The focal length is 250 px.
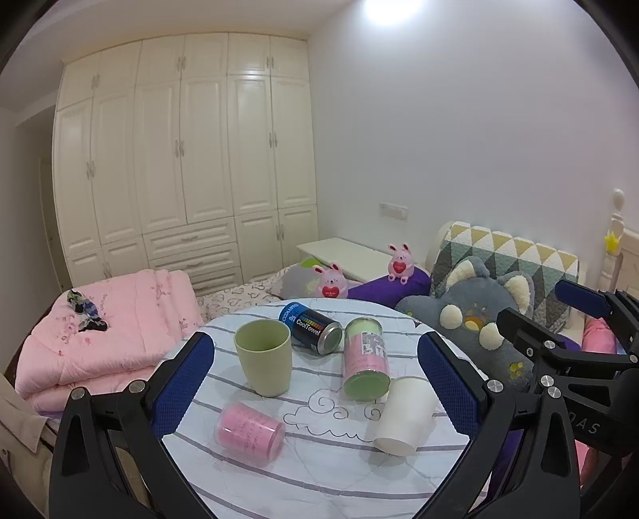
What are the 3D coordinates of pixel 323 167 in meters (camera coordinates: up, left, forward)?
(0.842, -0.085, 2.062)

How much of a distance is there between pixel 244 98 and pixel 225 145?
45.4 cm

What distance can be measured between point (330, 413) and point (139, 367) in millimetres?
716

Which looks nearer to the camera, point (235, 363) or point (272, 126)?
point (235, 363)

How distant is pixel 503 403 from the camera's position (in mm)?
48

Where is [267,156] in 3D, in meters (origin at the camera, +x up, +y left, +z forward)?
(0.909, 0.395, 1.947)

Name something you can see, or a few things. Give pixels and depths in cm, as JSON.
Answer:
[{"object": "white paper cup", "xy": [403, 417], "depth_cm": 22.1}, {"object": "striped round worktop", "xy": [319, 471], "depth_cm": 20.6}]

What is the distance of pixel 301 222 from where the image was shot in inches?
89.88

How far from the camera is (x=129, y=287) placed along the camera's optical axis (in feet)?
3.523

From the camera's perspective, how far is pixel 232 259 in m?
2.041

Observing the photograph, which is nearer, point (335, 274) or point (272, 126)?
point (335, 274)

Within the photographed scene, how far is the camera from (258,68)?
163.6 cm

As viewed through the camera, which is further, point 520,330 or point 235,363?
point 235,363

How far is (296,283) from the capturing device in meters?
1.432

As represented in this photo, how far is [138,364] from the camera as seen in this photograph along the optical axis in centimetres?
62.1

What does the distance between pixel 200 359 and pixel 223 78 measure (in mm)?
2255

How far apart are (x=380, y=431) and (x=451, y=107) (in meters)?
1.360

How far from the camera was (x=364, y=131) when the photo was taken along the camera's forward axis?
1.532 m
